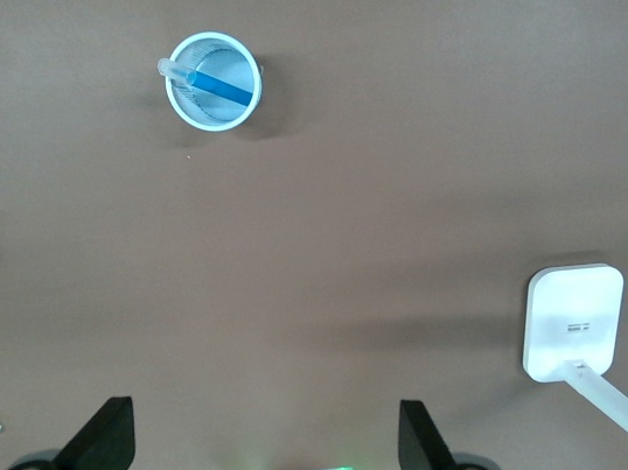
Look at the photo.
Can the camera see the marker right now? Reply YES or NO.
YES.
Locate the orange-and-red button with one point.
No orange-and-red button visible.
